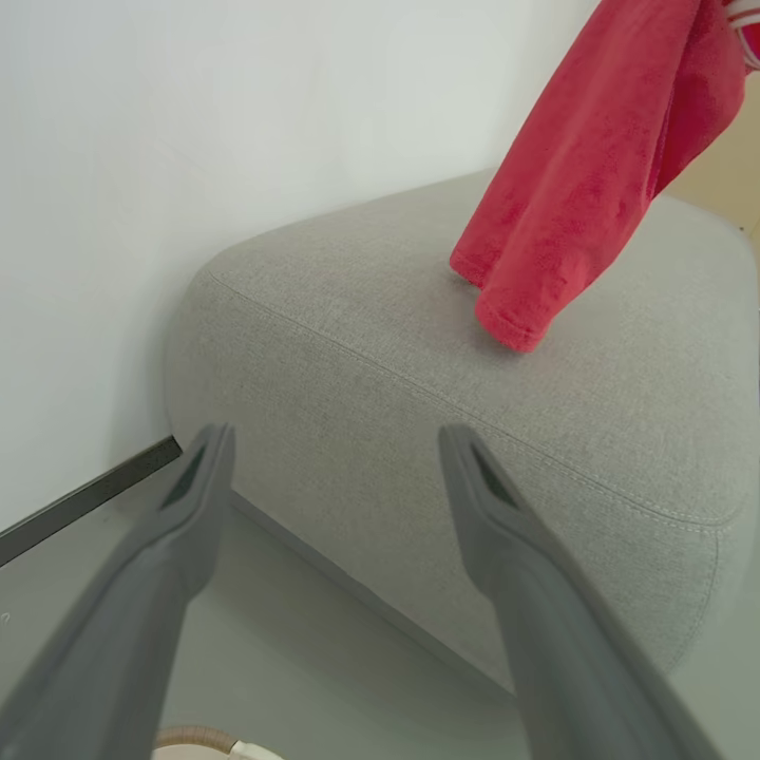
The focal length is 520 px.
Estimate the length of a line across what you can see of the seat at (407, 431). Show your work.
Real size ≈ 57.2 cm
Opposite edges: (170, 431), (758, 431)
Apparent size = 758 - 170 = 588 px
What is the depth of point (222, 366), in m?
0.492
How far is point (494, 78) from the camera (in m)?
0.949
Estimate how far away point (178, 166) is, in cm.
50.8
